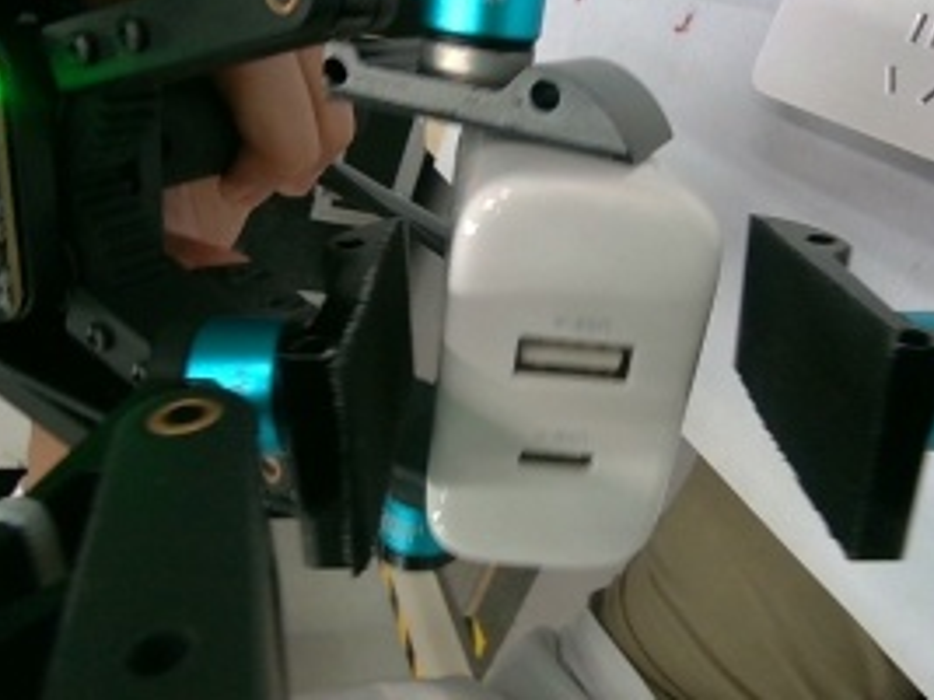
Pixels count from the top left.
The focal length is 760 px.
the white plug adapter, width
About 22mm.
Next: overall length of the white plug adapter.
It comes to about 39mm.
depth of the white plug adapter
That's 64mm.
